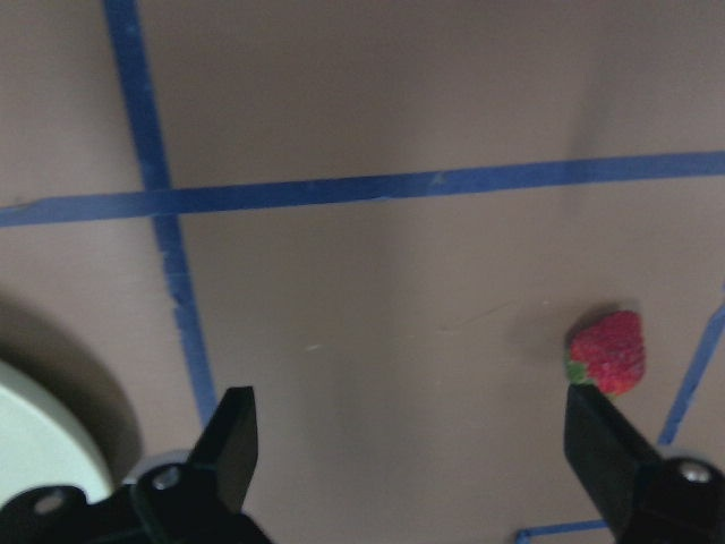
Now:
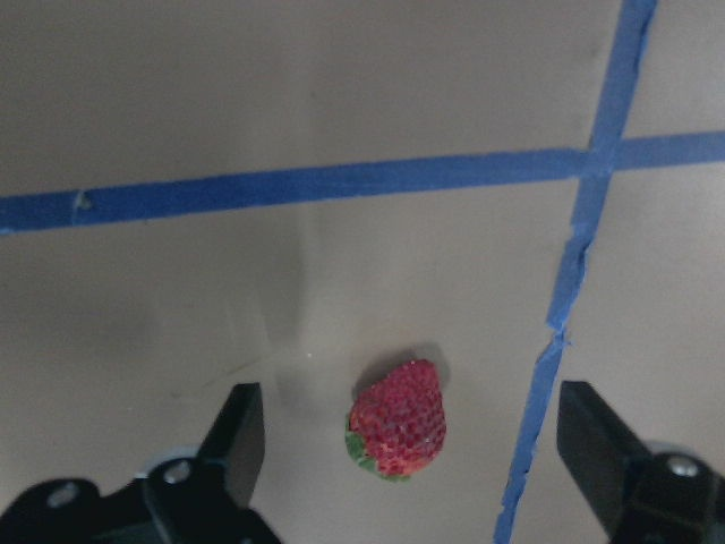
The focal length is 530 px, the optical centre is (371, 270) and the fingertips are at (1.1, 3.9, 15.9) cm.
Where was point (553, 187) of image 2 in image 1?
out of view
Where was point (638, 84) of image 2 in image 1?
out of view
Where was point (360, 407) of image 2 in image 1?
[583, 342]
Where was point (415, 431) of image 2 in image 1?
[630, 359]
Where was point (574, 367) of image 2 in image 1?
out of view
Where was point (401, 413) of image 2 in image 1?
[620, 345]
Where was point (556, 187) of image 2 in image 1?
out of view
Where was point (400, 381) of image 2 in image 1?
[617, 323]
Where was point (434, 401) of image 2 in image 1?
[642, 339]
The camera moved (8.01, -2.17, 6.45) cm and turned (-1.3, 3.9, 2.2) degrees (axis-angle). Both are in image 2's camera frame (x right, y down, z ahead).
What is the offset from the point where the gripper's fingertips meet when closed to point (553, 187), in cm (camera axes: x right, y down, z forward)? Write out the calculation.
Same point in image 1: out of view, so can't triangulate
Depth ≈ 15.2 cm
Right of the camera = (x − centre x) × depth / focal length = (553 − 371) × 15.2 / 530 = 5.2 cm
Down from the camera = (y − centre y) × depth / focal length = (187 − 270) × 15.2 / 530 = -2.4 cm
From the fingertips = (right, down, depth) − fingertips = (5.2, -2.4, 15.2) − (1.1, 3.9, 15.9) = (4.1, -6.3, -0.7) cm
Between the fingers? no
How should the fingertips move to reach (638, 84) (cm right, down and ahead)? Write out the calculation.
Same point in image 1: out of view, so can't triangulate
Depth ≈ 14.0 cm
Right of the camera = (x − centre x) × depth / focal length = (638 − 371) × 14.0 / 530 = 7.1 cm
Down from the camera = (y − centre y) × depth / focal length = (84 − 270) × 14.0 / 530 = -4.9 cm
From the fingertips = (right, down, depth) − fingertips = (7.1, -4.9, 14.0) − (1.1, 3.9, 15.9) = (6.0, -8.8, -1.9) cm
Between the fingers? no
